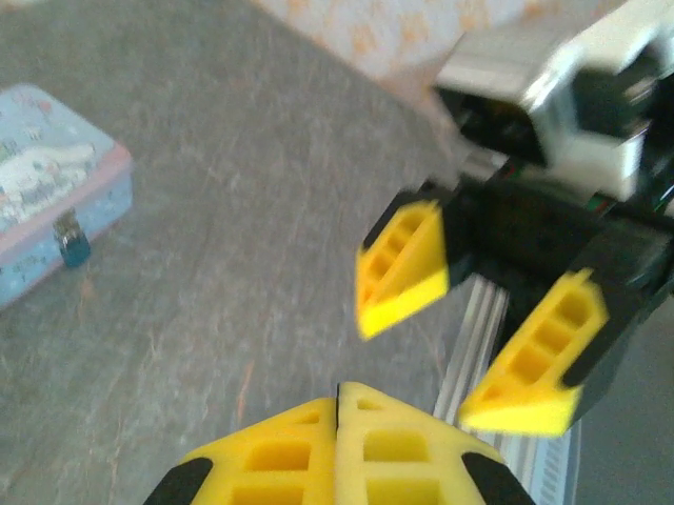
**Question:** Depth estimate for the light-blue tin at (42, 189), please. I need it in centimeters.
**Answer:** ~34.0 cm

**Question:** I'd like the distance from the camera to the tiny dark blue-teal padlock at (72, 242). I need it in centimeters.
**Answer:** ~37.1 cm

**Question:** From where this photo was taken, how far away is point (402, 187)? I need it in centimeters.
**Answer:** ~60.7 cm

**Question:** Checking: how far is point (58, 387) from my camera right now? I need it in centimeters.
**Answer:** ~33.6 cm

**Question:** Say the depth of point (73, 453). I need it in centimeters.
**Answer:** ~31.7 cm

